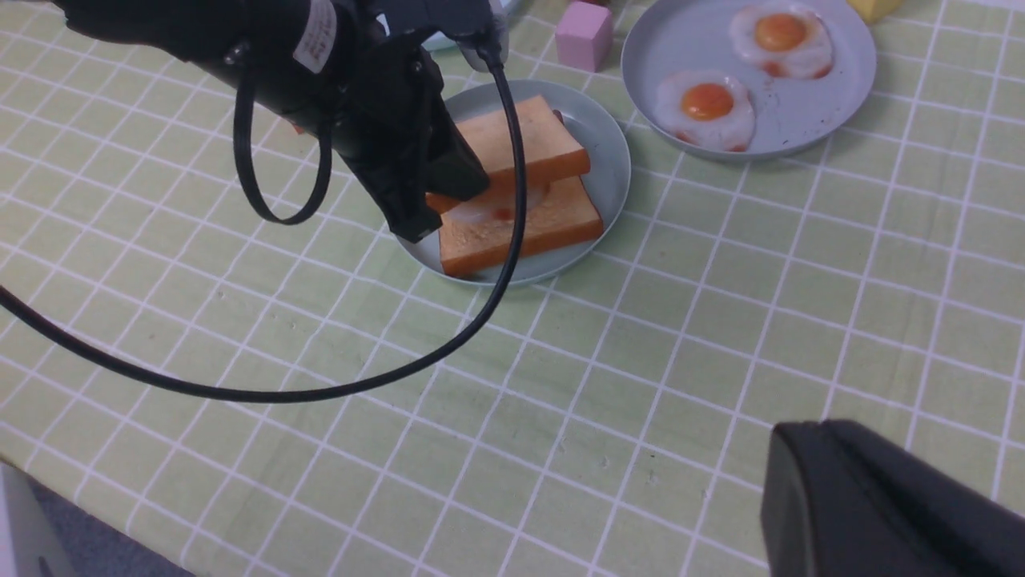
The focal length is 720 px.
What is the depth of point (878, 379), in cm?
44.2
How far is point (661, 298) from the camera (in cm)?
49.2
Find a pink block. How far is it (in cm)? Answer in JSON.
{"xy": [585, 25], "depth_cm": 57.3}
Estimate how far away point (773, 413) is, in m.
0.44
